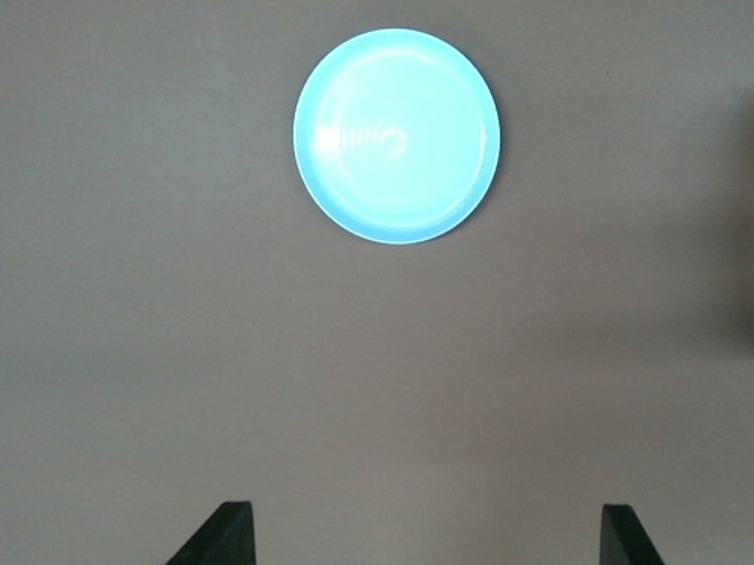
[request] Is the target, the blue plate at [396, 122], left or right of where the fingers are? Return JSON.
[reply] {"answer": "left"}
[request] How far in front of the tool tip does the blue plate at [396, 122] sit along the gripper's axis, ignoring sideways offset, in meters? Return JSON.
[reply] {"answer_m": 0.385}
